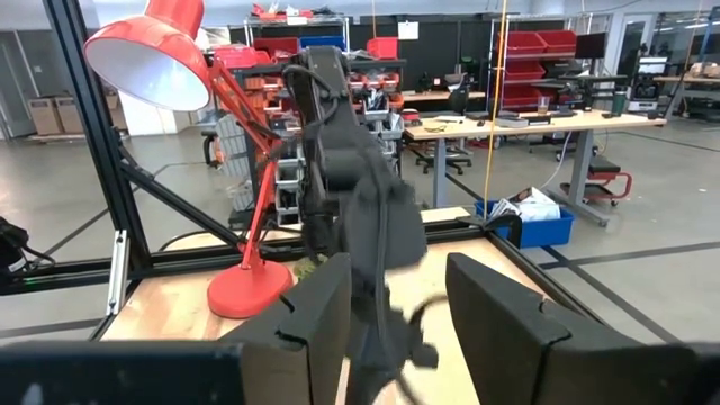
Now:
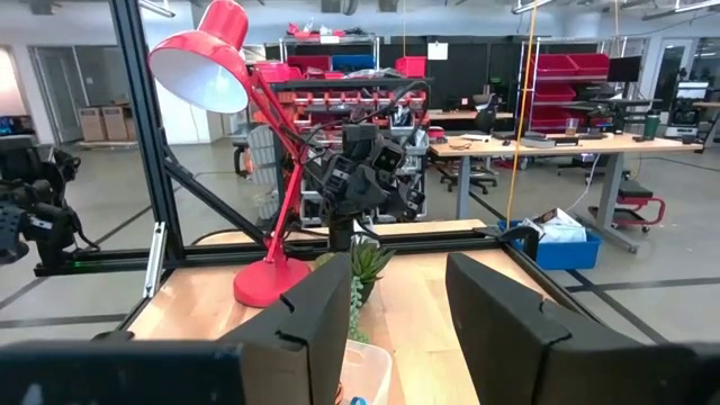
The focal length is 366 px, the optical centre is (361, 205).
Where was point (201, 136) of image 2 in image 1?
[166, 126]
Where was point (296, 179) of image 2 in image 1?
[269, 177]
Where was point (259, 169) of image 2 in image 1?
[230, 159]
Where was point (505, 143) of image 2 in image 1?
[480, 124]
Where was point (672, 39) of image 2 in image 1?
[633, 15]
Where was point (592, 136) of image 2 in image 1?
[563, 114]
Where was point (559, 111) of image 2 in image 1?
[530, 89]
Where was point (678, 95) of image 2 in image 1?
[640, 70]
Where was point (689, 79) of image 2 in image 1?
[649, 54]
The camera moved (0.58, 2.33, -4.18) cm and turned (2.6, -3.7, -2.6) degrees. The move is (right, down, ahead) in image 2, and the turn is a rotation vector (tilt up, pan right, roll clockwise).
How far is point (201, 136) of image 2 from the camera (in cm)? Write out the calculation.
Same point in image 1: (166, 126)
Lens distortion: small
Corrected for the turn = (166, 126) rotated by (-2.6, 3.7, 2.6) degrees = (200, 138)
Disparity in y = 138 - 136 = 2 px, too small to triangulate
Estimated depth ≈ 559.3 cm
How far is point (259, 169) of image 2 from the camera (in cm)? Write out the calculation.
Same point in image 1: (230, 159)
Lens distortion: small
Corrected for the turn = (230, 159) rotated by (-2.6, 3.7, 2.6) degrees = (258, 171)
Disparity in y = 171 - 169 = 2 px, too small to triangulate
Estimated depth ≈ 284.3 cm
